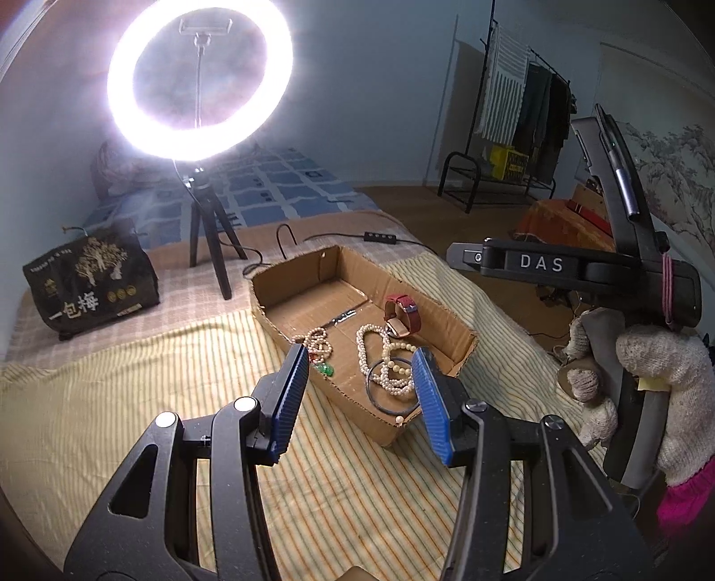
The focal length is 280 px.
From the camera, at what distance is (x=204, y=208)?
0.36 m

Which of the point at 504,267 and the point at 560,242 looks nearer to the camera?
the point at 504,267

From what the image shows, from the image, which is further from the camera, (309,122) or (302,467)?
(309,122)

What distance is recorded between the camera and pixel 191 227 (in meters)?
0.40

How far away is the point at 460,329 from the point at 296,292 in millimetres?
243

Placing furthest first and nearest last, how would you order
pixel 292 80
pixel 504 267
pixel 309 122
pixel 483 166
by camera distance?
pixel 483 166
pixel 309 122
pixel 292 80
pixel 504 267

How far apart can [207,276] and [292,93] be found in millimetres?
1437

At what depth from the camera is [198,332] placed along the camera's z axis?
1.089 ft

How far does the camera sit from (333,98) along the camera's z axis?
57.84 inches

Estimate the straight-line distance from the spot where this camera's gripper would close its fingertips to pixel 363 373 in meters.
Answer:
0.20

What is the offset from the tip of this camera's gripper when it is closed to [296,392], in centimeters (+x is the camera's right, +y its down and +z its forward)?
(-2.3, 0.7, -3.5)

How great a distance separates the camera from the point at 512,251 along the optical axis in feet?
0.38

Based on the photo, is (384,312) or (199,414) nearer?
(199,414)

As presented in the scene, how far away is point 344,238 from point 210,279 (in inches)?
11.45

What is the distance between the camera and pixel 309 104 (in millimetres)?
1431

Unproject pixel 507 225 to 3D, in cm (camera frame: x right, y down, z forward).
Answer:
(108.5, -41.0, 176.4)

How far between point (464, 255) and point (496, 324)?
0.31 metres

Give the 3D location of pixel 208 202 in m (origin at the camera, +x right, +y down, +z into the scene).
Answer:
(-0.225, -0.120, 0.361)

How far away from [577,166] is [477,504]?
11.643ft

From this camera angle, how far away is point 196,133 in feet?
0.94

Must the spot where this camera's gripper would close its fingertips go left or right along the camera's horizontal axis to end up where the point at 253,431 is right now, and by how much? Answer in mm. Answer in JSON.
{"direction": "left", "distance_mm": 32}

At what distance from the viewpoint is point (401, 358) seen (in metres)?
0.32

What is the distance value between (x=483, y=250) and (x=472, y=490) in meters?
0.11

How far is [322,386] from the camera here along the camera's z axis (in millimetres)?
274

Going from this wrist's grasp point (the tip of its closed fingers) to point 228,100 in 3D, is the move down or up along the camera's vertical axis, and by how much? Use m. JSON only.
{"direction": "up", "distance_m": 0.279}

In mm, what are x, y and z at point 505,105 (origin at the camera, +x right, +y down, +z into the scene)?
(1103, -1317, 1527)

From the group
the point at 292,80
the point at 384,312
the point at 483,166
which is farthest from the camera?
the point at 483,166
